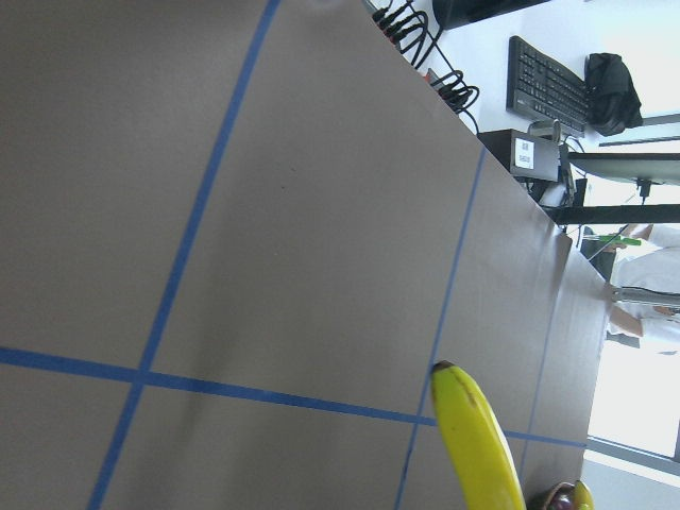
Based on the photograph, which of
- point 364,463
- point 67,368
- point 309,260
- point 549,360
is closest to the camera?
point 67,368

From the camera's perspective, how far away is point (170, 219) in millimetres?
372

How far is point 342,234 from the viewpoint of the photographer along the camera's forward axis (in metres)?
0.514

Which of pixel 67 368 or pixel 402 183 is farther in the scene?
pixel 402 183

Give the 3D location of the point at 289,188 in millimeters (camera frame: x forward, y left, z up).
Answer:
(456, 47, 63)

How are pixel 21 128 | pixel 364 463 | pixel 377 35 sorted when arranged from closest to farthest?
pixel 21 128 < pixel 377 35 < pixel 364 463

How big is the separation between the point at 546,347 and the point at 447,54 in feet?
1.898

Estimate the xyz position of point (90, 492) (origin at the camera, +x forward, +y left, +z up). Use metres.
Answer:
(0.342, 0.173, -0.164)

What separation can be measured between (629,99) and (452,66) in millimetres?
763

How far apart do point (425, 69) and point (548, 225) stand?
0.385 m

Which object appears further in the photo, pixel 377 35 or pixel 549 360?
pixel 549 360

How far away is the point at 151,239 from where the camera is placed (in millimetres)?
363

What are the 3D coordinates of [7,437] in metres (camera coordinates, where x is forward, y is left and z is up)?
(0.303, 0.205, -0.111)

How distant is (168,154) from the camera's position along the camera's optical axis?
1.207ft

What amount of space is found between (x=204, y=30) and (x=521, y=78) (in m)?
0.808

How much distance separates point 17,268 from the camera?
301mm

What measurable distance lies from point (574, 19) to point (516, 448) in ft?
3.494

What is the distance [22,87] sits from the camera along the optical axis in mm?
297

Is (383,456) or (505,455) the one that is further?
(383,456)

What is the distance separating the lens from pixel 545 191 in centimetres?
107.4

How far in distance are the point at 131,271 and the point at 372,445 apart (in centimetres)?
35.8

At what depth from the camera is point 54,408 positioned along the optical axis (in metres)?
0.321

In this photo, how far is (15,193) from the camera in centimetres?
29.8
